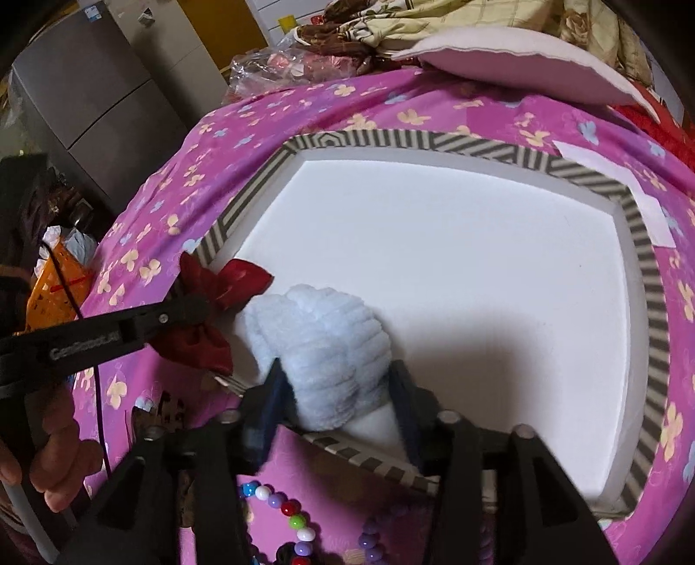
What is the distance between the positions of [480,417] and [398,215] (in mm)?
149

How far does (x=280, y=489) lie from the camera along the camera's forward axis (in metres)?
0.123

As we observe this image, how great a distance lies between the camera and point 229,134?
17.53 inches

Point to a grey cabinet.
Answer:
(96, 91)

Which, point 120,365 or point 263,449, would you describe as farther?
point 120,365

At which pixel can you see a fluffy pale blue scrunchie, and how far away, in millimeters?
[322, 343], 107 millimeters

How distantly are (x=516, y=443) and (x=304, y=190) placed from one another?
0.251 m

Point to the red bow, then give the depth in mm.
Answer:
[226, 287], 181 mm

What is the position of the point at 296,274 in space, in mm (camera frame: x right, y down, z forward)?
(-28, -16, 192)

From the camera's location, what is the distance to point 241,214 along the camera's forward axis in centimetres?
22.2

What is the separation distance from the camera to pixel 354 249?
0.187 metres

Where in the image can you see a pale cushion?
(513, 61)

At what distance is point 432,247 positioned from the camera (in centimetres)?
16.8

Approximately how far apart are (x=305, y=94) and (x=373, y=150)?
398 millimetres

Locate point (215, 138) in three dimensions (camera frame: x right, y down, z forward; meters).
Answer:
(-0.257, -0.340, 0.454)

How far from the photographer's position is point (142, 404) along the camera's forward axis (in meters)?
0.183

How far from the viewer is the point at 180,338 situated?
0.461 feet

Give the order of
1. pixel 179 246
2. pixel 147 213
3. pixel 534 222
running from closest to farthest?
pixel 534 222 < pixel 179 246 < pixel 147 213

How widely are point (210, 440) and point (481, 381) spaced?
0.126 metres

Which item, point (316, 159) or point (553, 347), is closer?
point (553, 347)

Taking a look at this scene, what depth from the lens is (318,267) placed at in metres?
0.189
